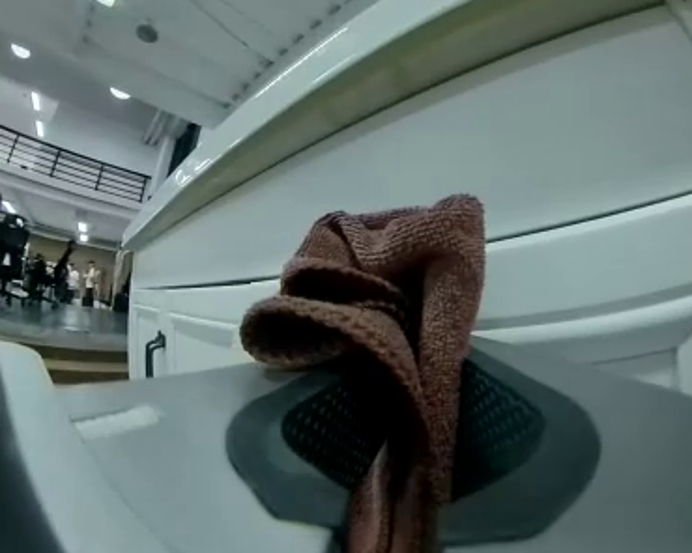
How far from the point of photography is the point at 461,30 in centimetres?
9.2

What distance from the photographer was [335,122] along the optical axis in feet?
0.577

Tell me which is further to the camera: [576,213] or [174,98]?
[174,98]

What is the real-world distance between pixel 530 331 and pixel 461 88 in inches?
4.96

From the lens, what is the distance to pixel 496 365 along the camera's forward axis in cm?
7.7

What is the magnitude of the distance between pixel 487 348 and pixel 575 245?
49mm

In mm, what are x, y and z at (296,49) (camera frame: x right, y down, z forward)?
(-599, -2047, 2149)

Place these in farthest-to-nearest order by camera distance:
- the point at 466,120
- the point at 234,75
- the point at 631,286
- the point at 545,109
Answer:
the point at 234,75 > the point at 466,120 > the point at 545,109 > the point at 631,286

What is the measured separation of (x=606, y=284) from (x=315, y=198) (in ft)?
0.582

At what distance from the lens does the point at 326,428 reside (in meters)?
0.083

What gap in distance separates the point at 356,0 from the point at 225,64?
159.3cm

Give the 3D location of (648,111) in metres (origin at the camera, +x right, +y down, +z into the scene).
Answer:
(0.117, -0.059, 0.056)

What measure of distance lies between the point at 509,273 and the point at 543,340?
2.9 centimetres

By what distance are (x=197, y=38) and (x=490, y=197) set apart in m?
3.304

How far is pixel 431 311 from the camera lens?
3.37 inches

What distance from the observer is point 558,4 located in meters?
0.062

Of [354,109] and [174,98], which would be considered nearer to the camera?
[354,109]

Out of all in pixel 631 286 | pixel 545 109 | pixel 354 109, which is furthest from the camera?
pixel 354 109

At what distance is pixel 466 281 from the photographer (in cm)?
8.2

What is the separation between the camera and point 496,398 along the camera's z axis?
2.80 inches

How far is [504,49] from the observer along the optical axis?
95mm

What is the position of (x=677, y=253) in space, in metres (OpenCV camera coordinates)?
(0.106, 0.001, 0.053)

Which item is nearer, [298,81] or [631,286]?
[631,286]
